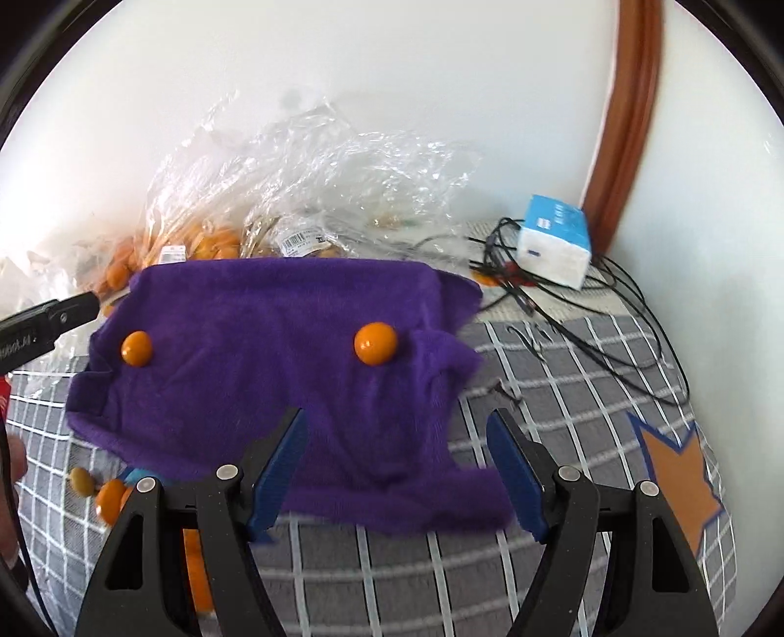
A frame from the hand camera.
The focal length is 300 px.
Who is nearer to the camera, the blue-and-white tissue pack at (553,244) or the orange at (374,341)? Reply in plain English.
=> The orange, by the look of it.
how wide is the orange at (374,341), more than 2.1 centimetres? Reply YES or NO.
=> YES
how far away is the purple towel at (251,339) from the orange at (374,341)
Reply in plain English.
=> About 11.3 centimetres, straight-line.
